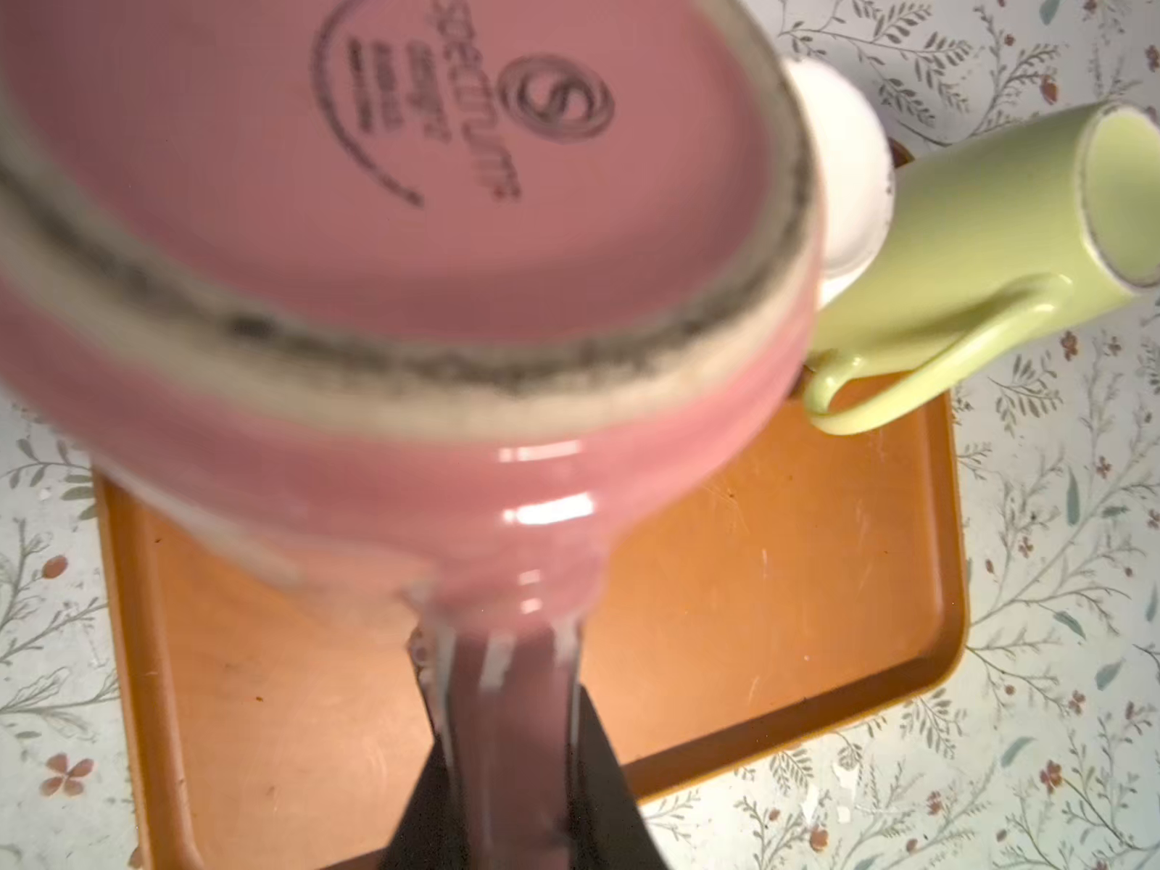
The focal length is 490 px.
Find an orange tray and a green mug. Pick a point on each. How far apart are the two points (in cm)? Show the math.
Orange tray: pixel (780, 614), depth ≈ 23.7 cm
Green mug: pixel (1036, 230), depth ≈ 15.1 cm
Difference in the image plane ≈ 14.5 cm
Depth difference = 23.7 - 15.1 = 8.6 cm
Total distance = √(difference in the image plane² + depth difference²) = √(14.5² + 8.6²) = 16.9 cm
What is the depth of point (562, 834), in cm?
6.2
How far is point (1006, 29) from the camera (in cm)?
29.4
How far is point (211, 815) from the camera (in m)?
0.170
